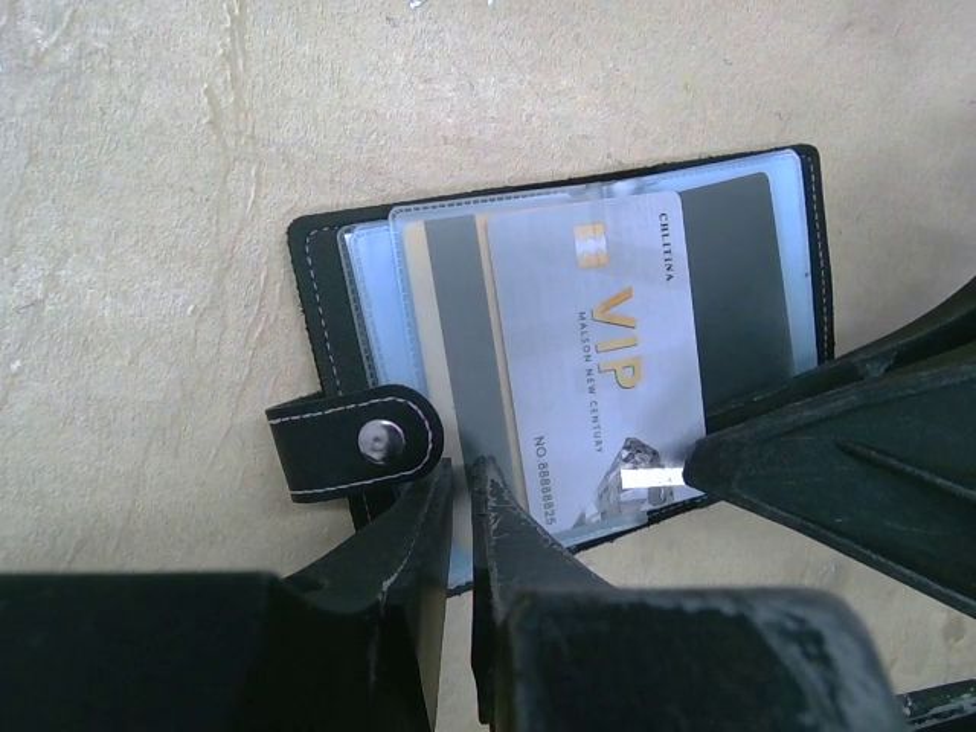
Say someone nudges the card holder seen at (313, 235) straight toward the middle of the picture. Would it slide left or right? Answer: right
Starting from the centre of the picture, which direction leads away from the card holder seen at (313, 235), left or right? Answer: right
